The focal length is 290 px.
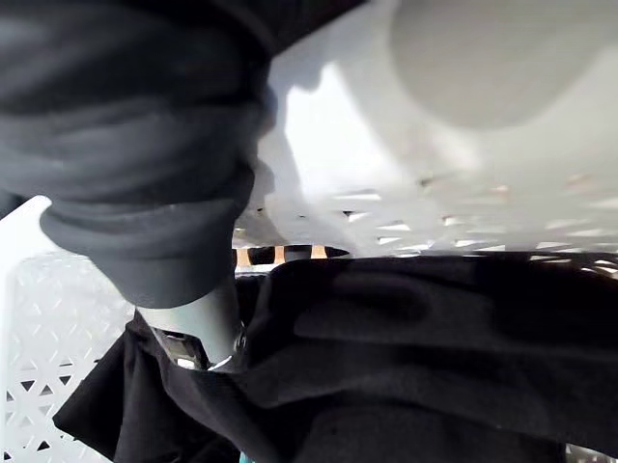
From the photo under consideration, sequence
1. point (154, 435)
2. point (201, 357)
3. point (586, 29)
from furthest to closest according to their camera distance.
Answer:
point (154, 435) > point (201, 357) > point (586, 29)

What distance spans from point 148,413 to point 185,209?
5.36 inches

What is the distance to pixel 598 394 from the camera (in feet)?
0.352

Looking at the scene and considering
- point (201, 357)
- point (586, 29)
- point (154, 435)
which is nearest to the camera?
point (586, 29)

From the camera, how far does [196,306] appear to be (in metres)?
0.070

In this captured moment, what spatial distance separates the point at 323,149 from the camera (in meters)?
0.057

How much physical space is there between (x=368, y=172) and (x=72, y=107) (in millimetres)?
49

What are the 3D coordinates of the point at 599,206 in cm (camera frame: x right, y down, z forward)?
(7.0, -0.8, 6.7)

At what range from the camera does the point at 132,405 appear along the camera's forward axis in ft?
0.464

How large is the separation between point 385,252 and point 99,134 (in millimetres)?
86

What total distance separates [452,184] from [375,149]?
2.1cm

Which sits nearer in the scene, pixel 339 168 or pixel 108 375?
pixel 339 168

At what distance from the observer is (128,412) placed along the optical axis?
0.142m

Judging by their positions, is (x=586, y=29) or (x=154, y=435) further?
(x=154, y=435)

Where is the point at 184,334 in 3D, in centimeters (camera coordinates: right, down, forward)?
(-3.0, 2.4, 7.7)

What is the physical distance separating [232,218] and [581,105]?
0.203 ft

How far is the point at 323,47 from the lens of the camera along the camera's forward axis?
41 millimetres

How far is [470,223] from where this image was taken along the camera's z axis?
79mm

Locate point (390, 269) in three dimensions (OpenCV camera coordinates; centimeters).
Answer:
(3.4, 1.0, 11.0)

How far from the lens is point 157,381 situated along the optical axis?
0.475ft

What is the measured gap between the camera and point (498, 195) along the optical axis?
2.58 inches

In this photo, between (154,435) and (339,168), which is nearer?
(339,168)

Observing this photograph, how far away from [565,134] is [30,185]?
8.7 centimetres
